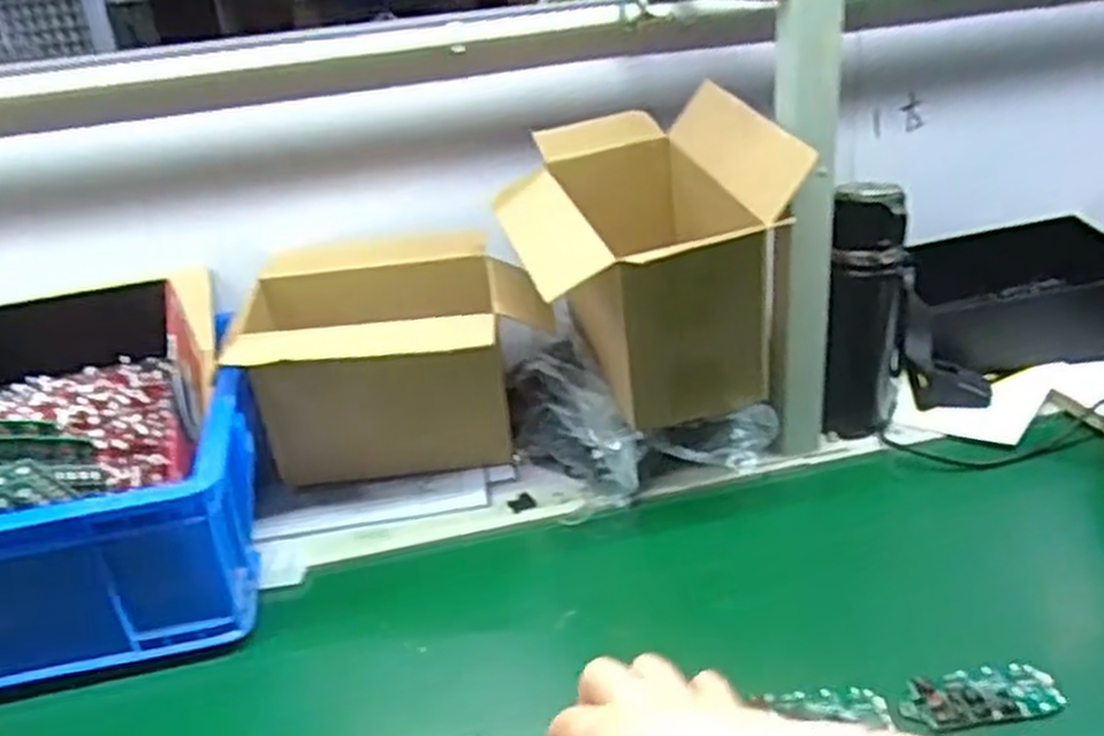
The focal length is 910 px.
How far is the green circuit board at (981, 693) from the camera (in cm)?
58.7
